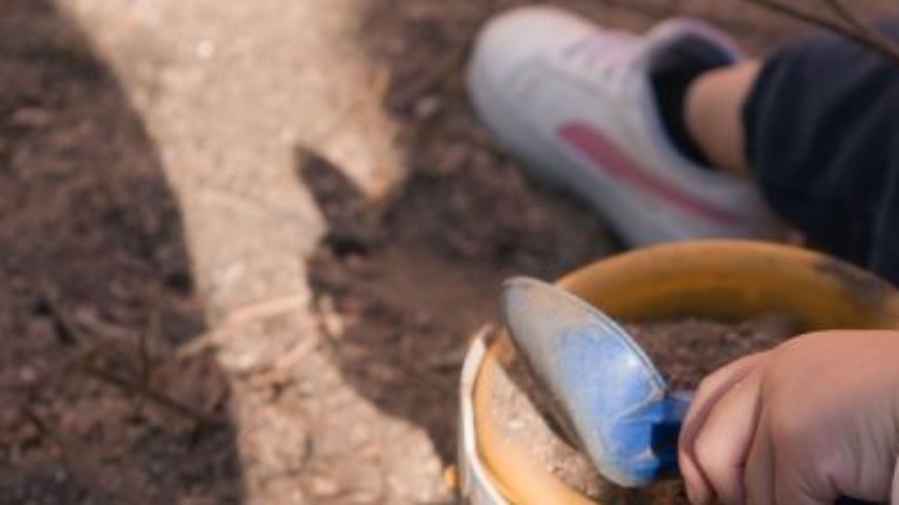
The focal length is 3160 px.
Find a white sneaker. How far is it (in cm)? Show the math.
Pixel: (604, 123)
Edges: (483, 26), (754, 235)
Size in the image = sqrt((754 - 483)^2 + (235 - 26)^2) = 342 px
Actual size: about 15.9 cm
Distance from the camera = focal length * actual size / size in the image = 3160 * 15.9 / 342 = 146.9 cm
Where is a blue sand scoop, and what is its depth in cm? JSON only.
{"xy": [615, 390], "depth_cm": 109.9}
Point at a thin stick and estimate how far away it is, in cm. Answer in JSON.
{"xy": [831, 28], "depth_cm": 124.1}
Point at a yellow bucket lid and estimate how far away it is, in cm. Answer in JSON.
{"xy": [663, 301], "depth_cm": 121.8}
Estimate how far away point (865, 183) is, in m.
1.316
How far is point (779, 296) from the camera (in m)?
1.211
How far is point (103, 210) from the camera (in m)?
1.435
